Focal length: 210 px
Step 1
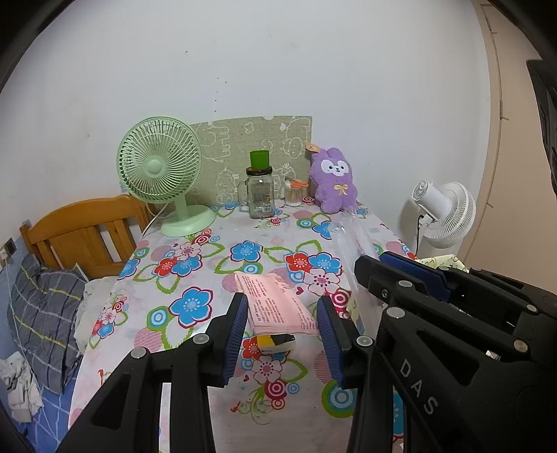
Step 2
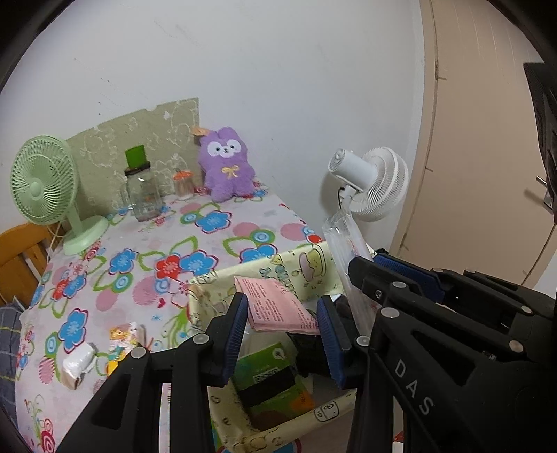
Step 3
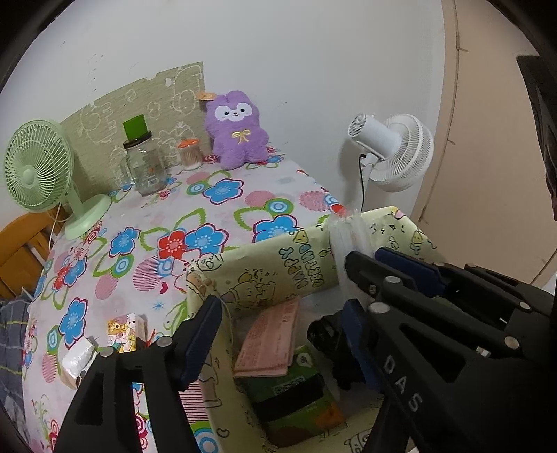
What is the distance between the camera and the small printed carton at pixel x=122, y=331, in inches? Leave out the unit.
7.0
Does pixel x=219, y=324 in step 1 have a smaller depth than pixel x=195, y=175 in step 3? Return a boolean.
True
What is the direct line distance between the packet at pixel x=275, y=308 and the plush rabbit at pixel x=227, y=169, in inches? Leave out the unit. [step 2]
18.4
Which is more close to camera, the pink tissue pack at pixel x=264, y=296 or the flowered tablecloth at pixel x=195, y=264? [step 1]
pink tissue pack
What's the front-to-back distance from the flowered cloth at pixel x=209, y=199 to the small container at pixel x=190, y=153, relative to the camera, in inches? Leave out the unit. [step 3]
3.1
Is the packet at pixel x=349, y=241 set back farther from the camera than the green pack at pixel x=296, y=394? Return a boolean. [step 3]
True
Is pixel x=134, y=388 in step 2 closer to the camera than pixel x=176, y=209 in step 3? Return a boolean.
True
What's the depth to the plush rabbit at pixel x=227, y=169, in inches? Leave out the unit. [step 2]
20.0
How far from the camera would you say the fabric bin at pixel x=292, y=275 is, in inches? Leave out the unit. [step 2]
9.1
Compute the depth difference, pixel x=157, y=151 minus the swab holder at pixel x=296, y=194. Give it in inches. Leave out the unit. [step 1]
-10.8
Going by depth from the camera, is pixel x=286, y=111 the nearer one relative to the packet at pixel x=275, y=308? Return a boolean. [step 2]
False
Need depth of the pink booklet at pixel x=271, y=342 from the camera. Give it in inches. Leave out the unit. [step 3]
5.5
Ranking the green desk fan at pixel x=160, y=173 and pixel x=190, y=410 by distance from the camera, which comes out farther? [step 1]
green desk fan at pixel x=160, y=173
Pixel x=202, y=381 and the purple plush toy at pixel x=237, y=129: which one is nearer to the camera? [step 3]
pixel x=202, y=381
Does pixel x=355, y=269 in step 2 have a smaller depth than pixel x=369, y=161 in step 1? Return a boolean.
True
